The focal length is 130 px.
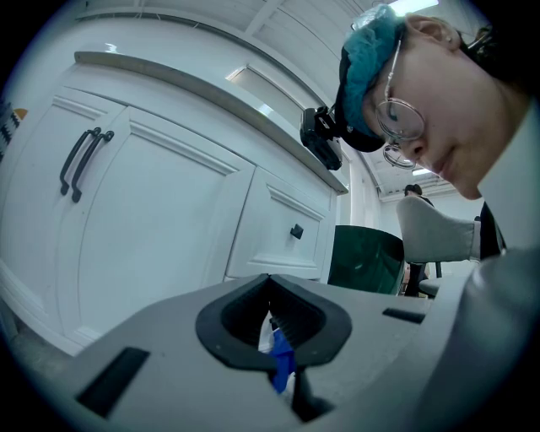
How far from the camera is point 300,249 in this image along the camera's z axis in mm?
326

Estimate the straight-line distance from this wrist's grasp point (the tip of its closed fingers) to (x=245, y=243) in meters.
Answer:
0.134

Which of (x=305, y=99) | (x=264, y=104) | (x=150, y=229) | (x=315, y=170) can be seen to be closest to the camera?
(x=150, y=229)

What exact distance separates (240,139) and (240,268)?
263 mm

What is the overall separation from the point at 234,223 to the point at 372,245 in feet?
2.351

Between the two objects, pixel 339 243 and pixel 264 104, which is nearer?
pixel 264 104

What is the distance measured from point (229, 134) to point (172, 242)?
0.232m

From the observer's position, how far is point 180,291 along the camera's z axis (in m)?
0.164

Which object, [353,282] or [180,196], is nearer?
[180,196]

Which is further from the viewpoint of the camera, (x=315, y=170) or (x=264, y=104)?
(x=315, y=170)

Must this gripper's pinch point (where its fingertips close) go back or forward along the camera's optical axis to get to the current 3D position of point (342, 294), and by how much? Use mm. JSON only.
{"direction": "back", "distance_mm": 41}

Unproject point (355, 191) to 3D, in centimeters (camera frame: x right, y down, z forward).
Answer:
(183.1, -49.0, 233.3)

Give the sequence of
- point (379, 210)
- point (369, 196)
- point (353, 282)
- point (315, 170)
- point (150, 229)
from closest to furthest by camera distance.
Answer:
point (150, 229) → point (315, 170) → point (353, 282) → point (369, 196) → point (379, 210)

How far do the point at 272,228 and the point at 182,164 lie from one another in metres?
0.216

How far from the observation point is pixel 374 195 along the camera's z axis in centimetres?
298.4

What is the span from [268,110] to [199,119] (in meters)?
0.157

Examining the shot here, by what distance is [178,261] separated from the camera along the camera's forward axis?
0.171m

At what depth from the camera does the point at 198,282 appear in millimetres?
182

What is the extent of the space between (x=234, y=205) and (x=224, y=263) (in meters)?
0.106

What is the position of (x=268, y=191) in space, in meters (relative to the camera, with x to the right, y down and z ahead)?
(0.002, -0.053, 0.273)

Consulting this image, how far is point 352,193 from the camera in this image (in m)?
2.218

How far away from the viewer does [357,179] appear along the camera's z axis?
247.8 centimetres

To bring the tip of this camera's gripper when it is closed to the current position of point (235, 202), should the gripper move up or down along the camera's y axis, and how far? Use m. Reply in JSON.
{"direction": "up", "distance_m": 0.078}

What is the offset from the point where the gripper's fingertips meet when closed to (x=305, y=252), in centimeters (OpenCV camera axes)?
(9.4, 4.9, 22.4)

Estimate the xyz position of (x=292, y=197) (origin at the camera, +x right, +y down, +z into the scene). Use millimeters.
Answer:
(61, -46, 310)

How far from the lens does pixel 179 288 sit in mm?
164

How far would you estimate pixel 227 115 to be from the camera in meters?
0.233
